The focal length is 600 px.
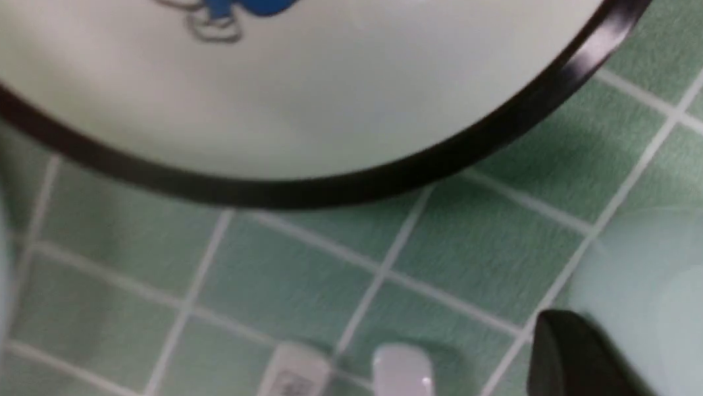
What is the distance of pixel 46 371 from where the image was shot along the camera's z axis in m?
0.20

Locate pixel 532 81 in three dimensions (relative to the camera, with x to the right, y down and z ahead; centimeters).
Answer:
(4.0, -2.6, 13.1)

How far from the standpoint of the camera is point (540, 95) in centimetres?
13.1

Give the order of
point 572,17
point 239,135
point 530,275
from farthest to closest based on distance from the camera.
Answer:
point 530,275
point 239,135
point 572,17

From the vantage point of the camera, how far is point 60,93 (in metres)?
0.14

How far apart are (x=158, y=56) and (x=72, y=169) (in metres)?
0.04

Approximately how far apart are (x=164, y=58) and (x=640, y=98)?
122 mm

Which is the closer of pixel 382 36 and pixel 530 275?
pixel 382 36

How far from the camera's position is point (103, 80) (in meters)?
0.15

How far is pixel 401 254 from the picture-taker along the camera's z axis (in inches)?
6.85

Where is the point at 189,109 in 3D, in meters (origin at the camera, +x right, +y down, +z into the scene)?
(-0.040, -0.022, 0.151)

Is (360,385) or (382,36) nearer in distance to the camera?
(382,36)

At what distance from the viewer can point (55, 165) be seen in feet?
0.56

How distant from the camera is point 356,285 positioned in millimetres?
178

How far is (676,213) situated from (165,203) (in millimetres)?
143

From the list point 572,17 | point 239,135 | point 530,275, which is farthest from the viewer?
point 530,275

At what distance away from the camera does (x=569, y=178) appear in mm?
162

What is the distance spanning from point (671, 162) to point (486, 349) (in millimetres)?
76

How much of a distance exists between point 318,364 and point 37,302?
8.8 cm

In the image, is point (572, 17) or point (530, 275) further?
point (530, 275)

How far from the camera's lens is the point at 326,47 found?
147 mm

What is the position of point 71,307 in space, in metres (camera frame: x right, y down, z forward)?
(-0.086, 0.034, 0.188)

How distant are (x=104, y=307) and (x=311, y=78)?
0.10m
